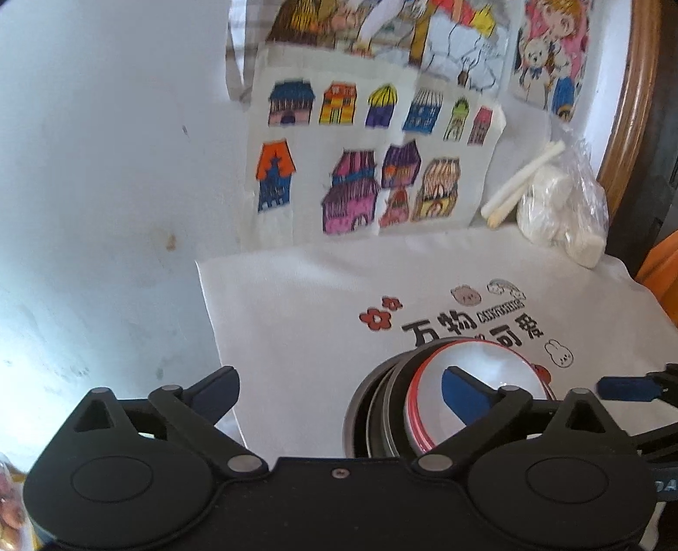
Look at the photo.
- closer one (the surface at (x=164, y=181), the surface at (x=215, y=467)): surface at (x=215, y=467)
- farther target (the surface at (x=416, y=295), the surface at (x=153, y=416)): surface at (x=416, y=295)
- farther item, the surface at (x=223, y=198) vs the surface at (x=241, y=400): surface at (x=223, y=198)
